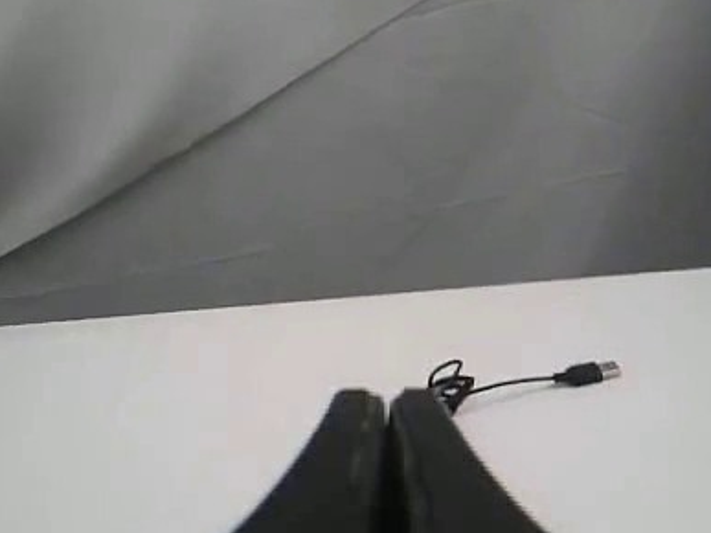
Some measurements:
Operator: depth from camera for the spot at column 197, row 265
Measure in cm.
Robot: 103.0 centimeters
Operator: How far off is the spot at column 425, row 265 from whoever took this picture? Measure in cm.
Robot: 97.5 centimeters
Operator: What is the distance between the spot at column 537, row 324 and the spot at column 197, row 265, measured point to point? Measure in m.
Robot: 0.544 meters
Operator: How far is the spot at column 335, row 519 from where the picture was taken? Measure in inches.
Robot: 3.2 inches
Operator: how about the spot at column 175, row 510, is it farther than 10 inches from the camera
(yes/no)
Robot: Yes
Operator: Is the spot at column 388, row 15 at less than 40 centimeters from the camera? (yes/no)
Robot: No
